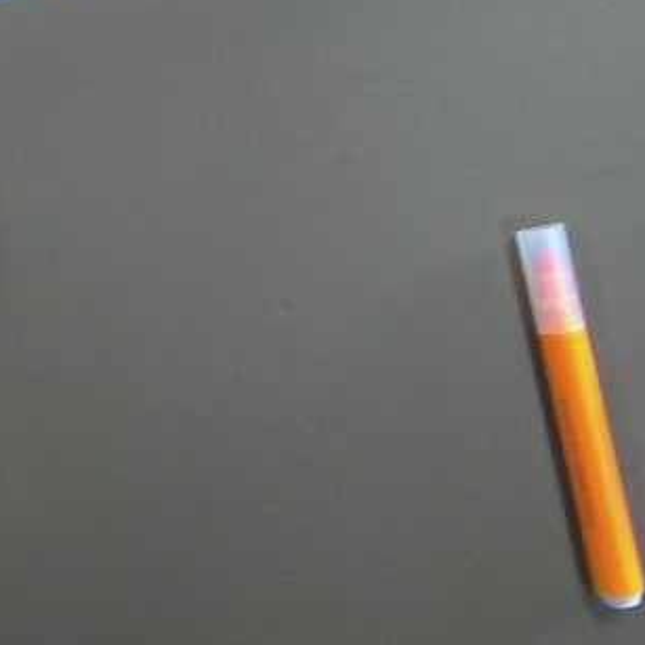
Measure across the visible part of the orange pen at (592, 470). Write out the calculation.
Real size ~ 13.2 cm
Opposite edges: (538, 228), (623, 607)
Size in pixels = sqrt((623 - 538)**2 + (607 - 228)**2) = 388 px
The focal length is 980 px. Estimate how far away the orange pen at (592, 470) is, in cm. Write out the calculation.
Depth = focal length * real size / size in pixels = 980 * 13.2 / 388 = 33.3 cm
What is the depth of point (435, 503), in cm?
34.2
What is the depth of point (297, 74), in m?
0.341
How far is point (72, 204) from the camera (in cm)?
34.5
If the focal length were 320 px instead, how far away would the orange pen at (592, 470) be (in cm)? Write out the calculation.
Depth = focal length * real size / size in pixels = 320 * 13.2 / 388 = 10.9 cm
